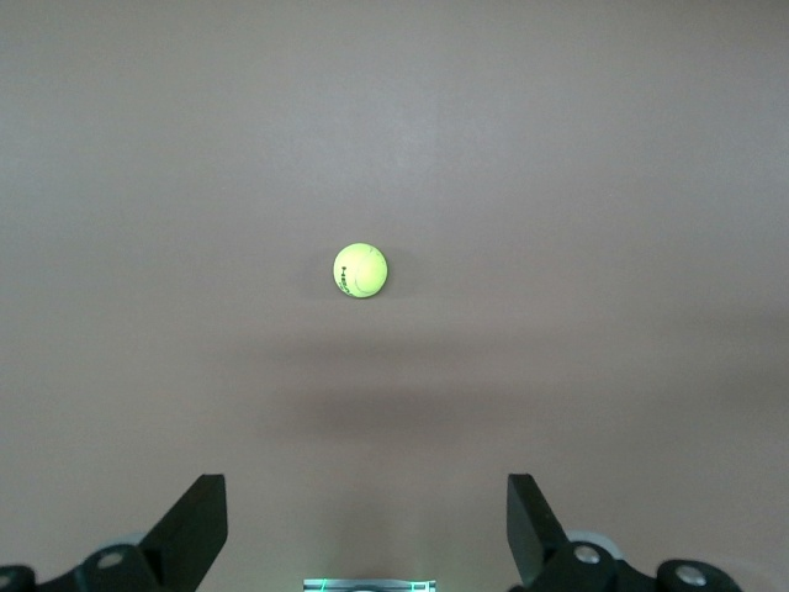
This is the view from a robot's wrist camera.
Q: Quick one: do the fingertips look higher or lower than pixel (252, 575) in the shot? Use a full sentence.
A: In the shot, the fingertips appear higher than pixel (252, 575).
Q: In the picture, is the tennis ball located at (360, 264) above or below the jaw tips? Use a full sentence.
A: In the picture, the tennis ball located at (360, 264) is above the jaw tips.
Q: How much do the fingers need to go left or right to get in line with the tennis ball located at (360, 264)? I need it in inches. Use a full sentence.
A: To be in line with the tennis ball located at (360, 264), the fingertips should slide 1.4 in left.
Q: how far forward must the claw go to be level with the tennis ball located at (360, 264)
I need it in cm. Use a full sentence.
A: Looking down the gripper's axis, the fingertips are behind the tennis ball located at (360, 264) by 40.9 cm.
